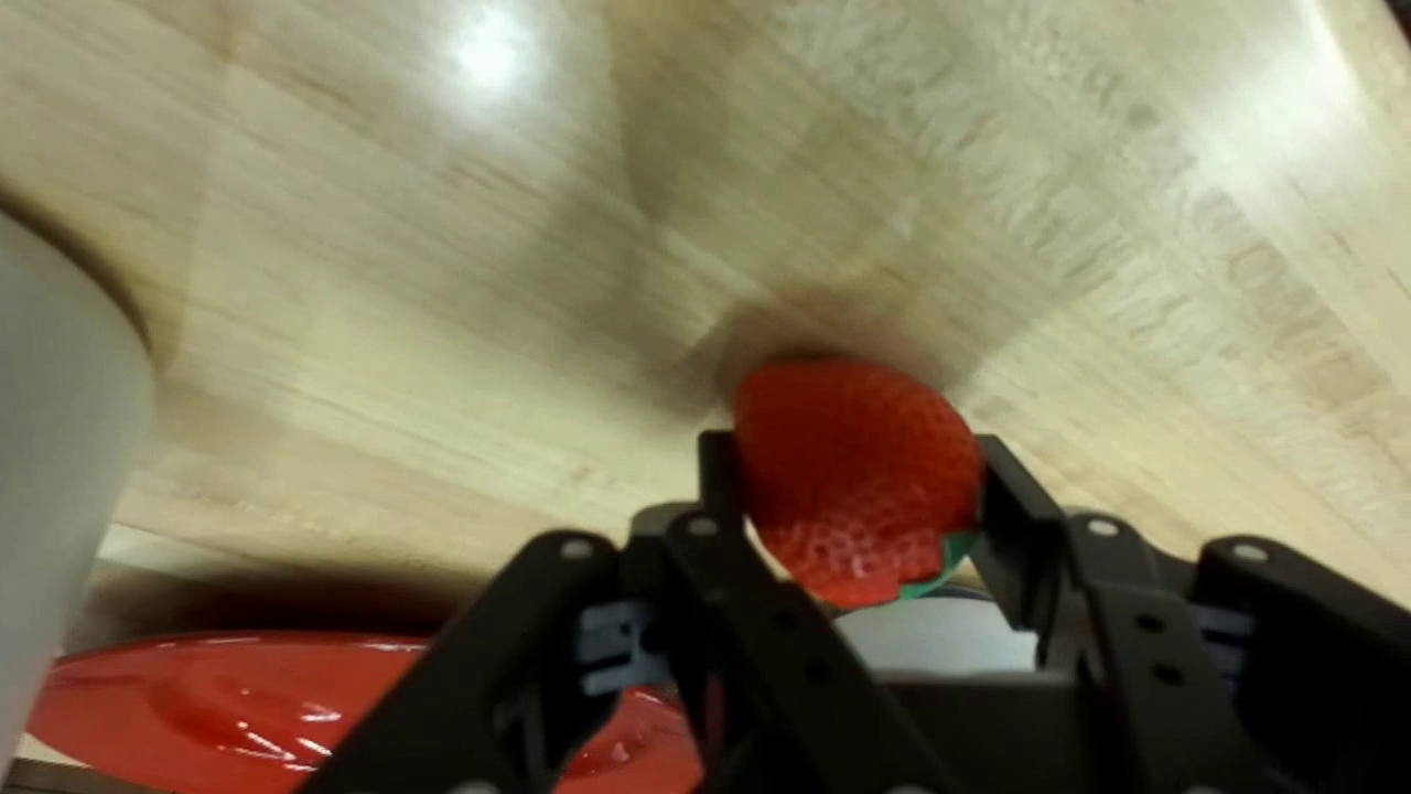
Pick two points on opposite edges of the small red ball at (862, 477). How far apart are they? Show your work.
Actual span ≈ 4.6 cm
Opposite edges: (842, 357), (883, 602)
Apparent span = sqrt((883 - 842)^2 + (602 - 357)^2) = 248 px
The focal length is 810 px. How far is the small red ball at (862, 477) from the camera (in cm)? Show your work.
Depth = focal length * actual span / apparent span = 810 * 4.6 / 248 = 15.0 cm
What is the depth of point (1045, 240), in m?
0.133
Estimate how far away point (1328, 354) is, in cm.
15.5
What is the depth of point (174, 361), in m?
0.160
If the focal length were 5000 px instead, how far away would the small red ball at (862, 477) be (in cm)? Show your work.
Depth = focal length * actual span / apparent span = 5000 * 4.6 / 248 = 92.7 cm
